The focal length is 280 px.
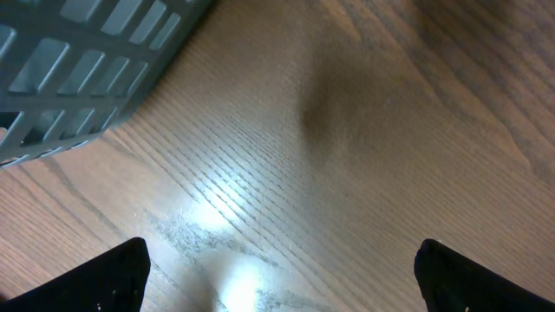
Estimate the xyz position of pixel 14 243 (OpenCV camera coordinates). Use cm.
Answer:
(-25.2, 8.2, 26.4)

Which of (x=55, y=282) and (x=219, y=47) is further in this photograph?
(x=219, y=47)

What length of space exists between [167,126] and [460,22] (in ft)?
0.782

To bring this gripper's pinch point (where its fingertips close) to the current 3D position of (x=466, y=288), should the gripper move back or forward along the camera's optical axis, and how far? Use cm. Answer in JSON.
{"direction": "back", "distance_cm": 2.6}

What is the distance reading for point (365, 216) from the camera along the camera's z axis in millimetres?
228

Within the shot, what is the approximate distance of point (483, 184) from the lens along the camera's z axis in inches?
8.51

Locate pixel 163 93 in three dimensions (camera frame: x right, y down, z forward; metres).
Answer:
(-0.096, -0.052, 0.230)

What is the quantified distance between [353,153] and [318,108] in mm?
45

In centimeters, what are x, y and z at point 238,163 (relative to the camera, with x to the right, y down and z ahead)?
(-3.4, 0.5, 23.2)

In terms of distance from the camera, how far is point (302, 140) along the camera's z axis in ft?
0.738

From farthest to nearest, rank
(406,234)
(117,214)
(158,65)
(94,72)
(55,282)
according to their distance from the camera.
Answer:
(117,214) > (406,234) > (158,65) > (94,72) > (55,282)

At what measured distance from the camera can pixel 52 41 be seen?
0.107 m

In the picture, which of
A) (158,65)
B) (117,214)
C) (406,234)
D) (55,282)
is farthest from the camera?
(117,214)

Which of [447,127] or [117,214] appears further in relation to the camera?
[117,214]

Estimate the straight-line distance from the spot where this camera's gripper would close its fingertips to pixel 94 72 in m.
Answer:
0.127

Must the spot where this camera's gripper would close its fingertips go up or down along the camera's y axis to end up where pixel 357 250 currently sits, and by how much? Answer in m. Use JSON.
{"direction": "down", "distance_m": 0.044}

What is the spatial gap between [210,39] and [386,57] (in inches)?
5.37

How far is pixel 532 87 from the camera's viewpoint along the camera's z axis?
204mm

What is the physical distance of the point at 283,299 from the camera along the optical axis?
24.5 centimetres

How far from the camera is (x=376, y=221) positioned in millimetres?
228

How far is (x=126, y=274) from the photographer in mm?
87

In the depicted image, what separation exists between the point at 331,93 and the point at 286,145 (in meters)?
0.054

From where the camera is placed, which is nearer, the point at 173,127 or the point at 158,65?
the point at 158,65

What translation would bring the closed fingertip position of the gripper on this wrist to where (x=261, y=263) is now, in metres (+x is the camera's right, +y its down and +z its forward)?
(-0.016, 0.059, 0.147)

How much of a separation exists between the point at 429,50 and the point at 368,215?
13.4 cm

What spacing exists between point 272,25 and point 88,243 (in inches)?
9.91

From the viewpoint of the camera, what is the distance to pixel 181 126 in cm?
23.3
